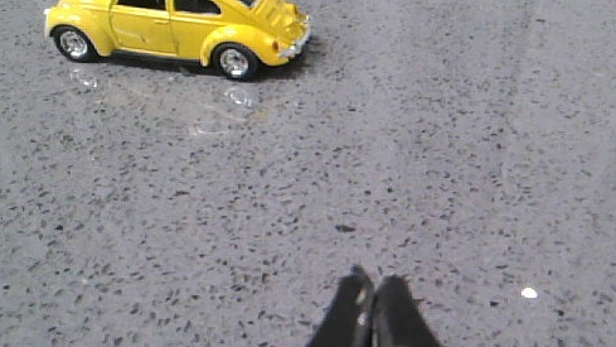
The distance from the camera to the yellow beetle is 9.7 in.
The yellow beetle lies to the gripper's left.
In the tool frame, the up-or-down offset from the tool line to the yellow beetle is 1.5 in up.
